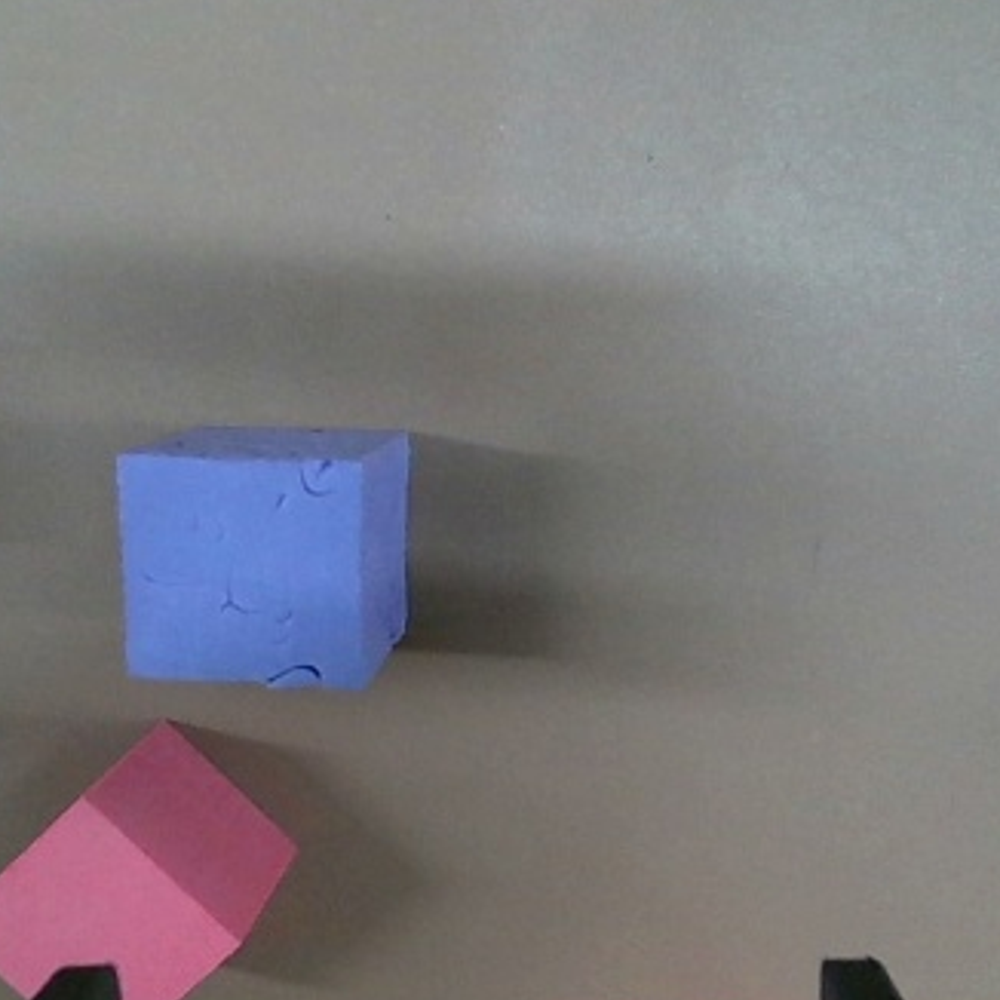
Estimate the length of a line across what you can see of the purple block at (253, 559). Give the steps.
Physical size: about 7.6 cm
Opposite edges: (121, 559), (406, 559)
Size in pixels = 406 - 121 = 285 px
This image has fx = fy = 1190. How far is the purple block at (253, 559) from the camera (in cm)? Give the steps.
Depth = focal length * physical size / size in pixels = 1190 * 7.6 / 285 = 31.7 cm
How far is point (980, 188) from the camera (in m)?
0.32
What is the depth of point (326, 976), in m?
0.39
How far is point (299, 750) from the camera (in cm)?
37.1
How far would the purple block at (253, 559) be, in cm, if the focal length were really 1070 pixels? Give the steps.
Depth = focal length * physical size / size in pixels = 1070 * 7.6 / 285 = 28.5 cm
